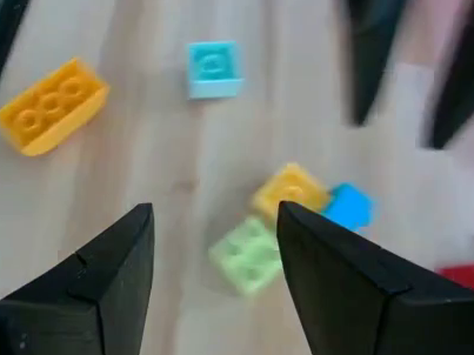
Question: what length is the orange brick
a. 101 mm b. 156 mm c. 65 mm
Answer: c

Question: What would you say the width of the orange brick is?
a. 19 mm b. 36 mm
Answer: b

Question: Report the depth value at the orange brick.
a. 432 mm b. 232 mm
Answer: b

